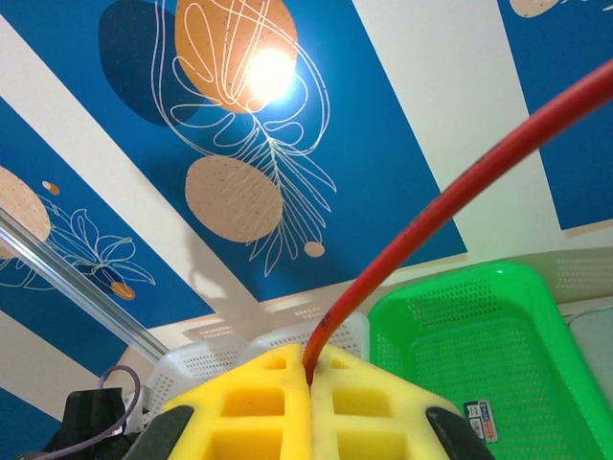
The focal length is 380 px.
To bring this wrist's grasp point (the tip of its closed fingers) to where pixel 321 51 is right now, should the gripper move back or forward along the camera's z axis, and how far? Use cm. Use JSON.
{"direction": "forward", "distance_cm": 34.0}

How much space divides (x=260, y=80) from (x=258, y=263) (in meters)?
0.338

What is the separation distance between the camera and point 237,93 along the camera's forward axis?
1.614ft

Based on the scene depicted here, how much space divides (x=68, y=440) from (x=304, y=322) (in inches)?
15.21

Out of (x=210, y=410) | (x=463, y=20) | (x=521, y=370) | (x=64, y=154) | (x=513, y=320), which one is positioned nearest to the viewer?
(x=210, y=410)

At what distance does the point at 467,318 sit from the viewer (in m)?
0.613

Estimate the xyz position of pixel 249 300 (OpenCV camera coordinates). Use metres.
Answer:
(-0.114, 0.146, 0.780)

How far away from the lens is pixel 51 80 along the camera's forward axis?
547 millimetres

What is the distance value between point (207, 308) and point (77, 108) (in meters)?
0.465

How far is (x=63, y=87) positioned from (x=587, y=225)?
2.498 feet

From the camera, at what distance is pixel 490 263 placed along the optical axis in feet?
1.862

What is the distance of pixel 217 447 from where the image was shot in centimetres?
6.1

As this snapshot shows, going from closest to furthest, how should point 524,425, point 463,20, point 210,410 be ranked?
point 210,410, point 463,20, point 524,425

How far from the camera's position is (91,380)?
2.782ft

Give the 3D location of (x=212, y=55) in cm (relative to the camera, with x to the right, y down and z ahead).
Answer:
(-11.5, -21.8, 46.7)

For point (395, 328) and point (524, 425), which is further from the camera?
point (395, 328)

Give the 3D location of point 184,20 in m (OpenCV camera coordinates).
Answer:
(-0.144, -0.251, 0.448)

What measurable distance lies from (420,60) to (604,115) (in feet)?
0.684

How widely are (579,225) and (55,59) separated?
75.6cm

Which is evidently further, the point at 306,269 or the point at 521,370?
the point at 306,269

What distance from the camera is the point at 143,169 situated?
61.4 centimetres

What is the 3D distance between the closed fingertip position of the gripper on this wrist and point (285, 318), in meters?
0.714

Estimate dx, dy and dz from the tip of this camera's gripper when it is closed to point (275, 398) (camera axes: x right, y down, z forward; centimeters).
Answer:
(-0.7, -0.1, -2.1)

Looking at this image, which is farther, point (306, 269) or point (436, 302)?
point (306, 269)

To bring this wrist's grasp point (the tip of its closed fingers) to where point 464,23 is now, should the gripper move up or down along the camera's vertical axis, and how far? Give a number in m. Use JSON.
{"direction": "up", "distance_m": 0.246}

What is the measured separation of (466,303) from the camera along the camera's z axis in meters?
0.604

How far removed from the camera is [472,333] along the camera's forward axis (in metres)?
0.599
